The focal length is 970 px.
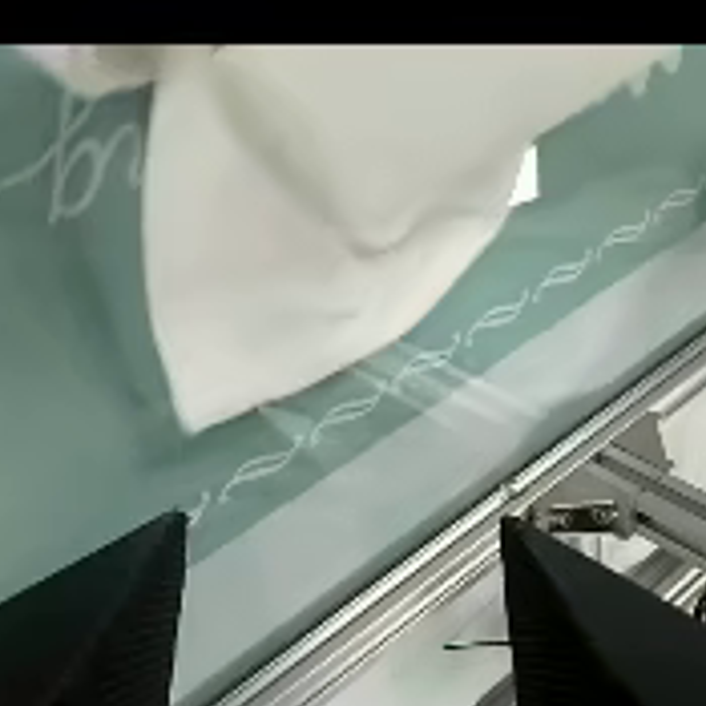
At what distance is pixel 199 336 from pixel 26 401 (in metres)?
0.05

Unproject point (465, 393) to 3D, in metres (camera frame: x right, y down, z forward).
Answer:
(0.041, 0.015, 0.353)

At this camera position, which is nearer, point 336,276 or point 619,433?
point 336,276

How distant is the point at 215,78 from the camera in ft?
0.82

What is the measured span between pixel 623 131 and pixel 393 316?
0.394ft

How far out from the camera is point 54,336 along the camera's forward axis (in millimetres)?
242

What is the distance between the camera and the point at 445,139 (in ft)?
1.01

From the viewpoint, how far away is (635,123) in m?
0.36

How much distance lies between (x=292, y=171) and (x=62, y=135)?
0.07 meters

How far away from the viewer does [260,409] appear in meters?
0.29

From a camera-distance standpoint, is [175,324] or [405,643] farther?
[405,643]

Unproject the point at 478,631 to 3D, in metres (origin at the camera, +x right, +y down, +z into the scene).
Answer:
(0.053, 0.119, 0.409)

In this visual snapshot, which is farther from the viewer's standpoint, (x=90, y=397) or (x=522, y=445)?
(x=522, y=445)

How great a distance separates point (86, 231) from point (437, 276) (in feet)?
0.41

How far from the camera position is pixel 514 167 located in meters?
0.33

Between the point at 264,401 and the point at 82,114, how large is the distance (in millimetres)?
101

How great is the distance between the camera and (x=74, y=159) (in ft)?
0.77

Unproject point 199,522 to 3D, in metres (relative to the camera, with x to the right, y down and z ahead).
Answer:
(-0.046, 0.051, 0.291)

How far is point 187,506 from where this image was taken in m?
0.29

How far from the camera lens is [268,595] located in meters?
0.32

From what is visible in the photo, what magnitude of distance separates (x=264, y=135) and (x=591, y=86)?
5.40 inches
